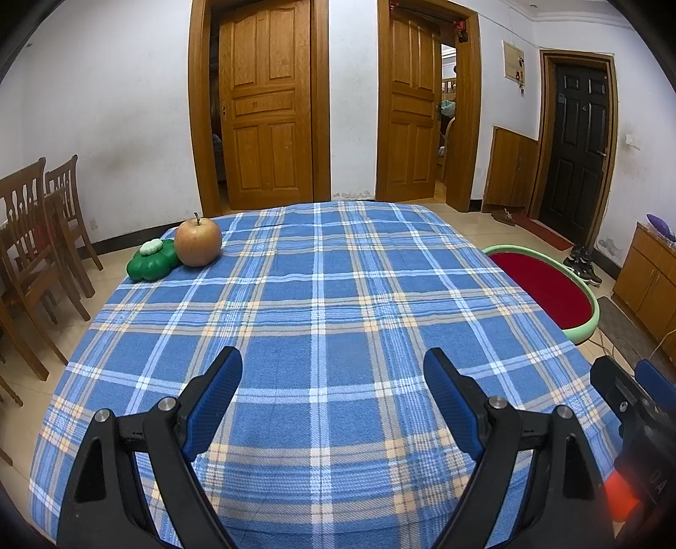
Question: Could you check which is nearer to the camera, the apple at (197, 242) or the surface at (137, 328)?
Answer: The surface at (137, 328).

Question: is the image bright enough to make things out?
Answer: Yes, the room is evenly lit and easy to see.

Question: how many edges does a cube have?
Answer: 12 edges

Question: Along the viewing direction, how far away is the blue plaid cloth at (321, 304)? I need it in cm.
Answer: Roughly 26 cm.

Question: Using depth, how far is the apple at (197, 242) from the blue plaid cloth at (321, 304)? I need it in cm.
Answer: Roughly 18 cm.

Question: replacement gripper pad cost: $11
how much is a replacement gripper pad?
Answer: $11

Question: Give me the depth of the surface at (225, 374). I need it in cm.
Answer: Roughly 9 cm.

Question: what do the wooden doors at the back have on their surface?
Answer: They have raised rectangular panels.

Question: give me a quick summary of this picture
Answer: Black gripper jaws with blue pads reach over a plaid-covered table with a round fruit-like item and a green object on it, in a room with several doors.

